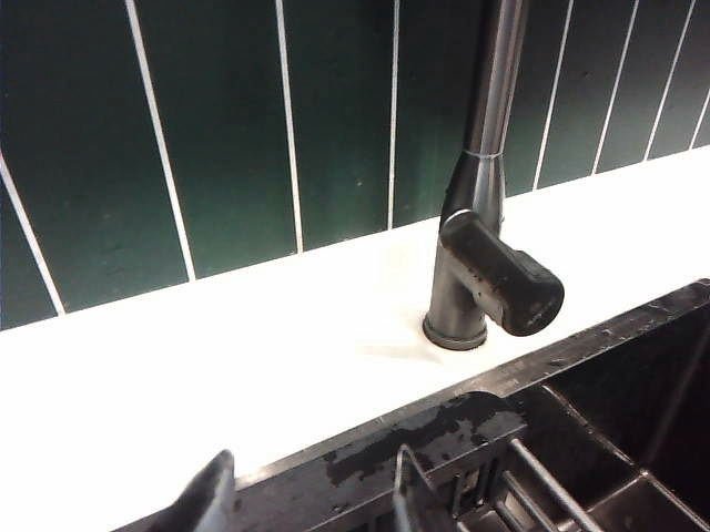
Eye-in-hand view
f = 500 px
Please tell me the depth of the point at [148, 277] as seen from the camera. Answer: 0.323m
Depth check: which is nearer the camera, the point at [344, 266] or the point at [24, 167]? Answer: the point at [24, 167]
Give the depth of the point at [437, 338] relative to the camera. Answer: 0.370m
From where this photo was taken, how far away is the point at [73, 498]? Answer: 0.267m
Estimate depth: the point at [150, 82]. Answer: 0.271m
